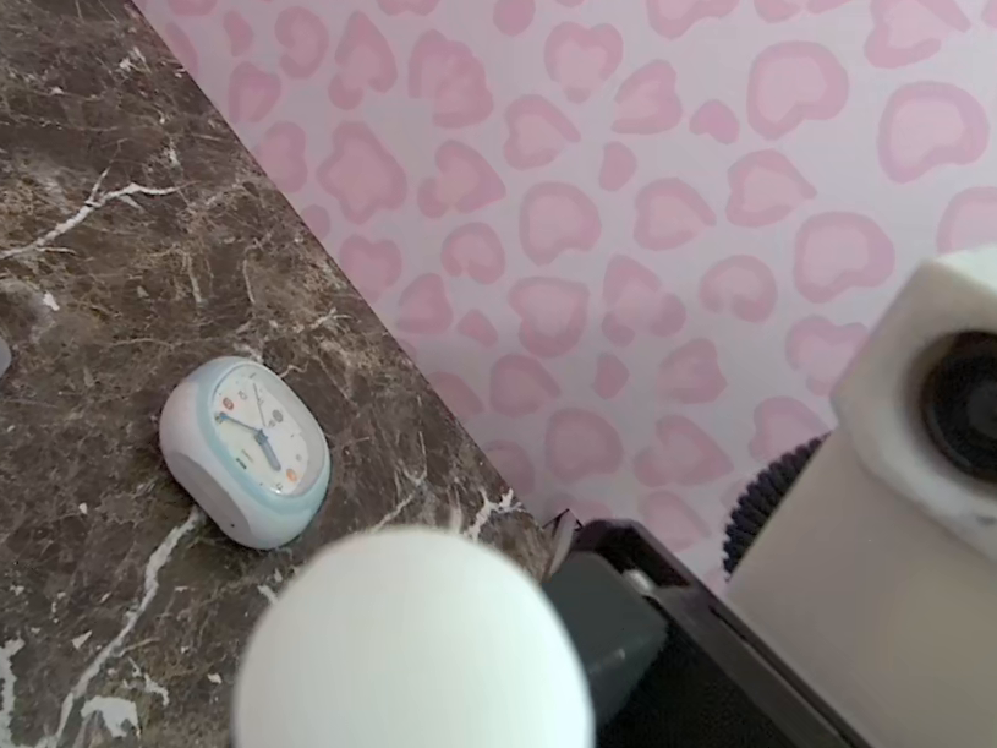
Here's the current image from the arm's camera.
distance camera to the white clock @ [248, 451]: 45.1 cm
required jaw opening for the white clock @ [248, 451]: 10.4 cm
